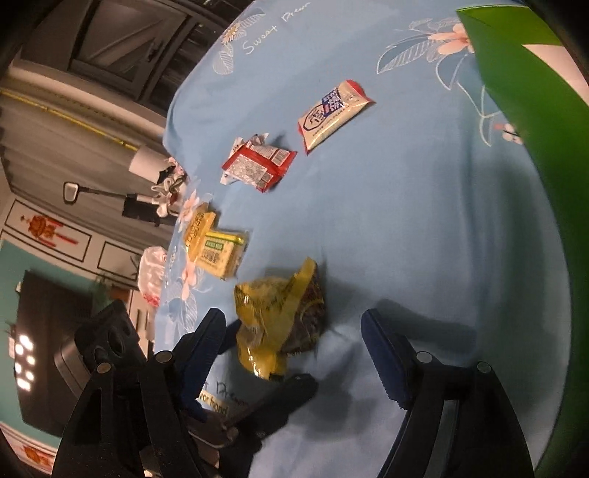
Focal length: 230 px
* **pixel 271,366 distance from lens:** 121 mm
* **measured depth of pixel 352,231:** 155 mm
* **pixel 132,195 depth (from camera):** 1115 mm
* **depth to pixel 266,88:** 374 mm
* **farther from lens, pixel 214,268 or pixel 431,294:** pixel 214,268
